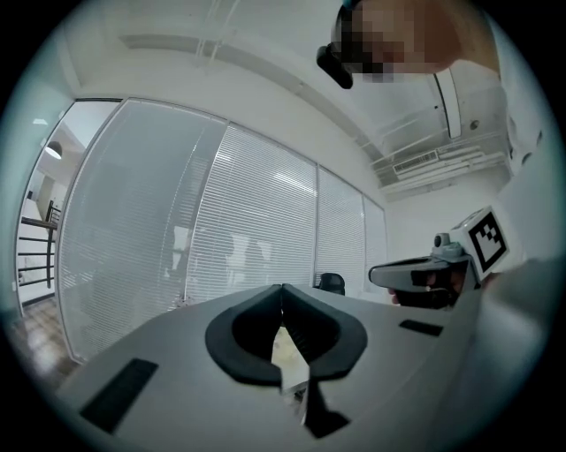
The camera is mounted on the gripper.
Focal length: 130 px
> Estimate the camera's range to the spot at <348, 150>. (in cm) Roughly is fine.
217 cm
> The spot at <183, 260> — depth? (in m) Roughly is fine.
0.73 m
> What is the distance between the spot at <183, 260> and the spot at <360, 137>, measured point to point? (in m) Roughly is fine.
3.41 m
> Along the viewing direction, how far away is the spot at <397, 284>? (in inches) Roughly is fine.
5 in
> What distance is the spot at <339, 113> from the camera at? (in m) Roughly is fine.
1.87 m
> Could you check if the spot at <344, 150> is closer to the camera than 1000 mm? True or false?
false
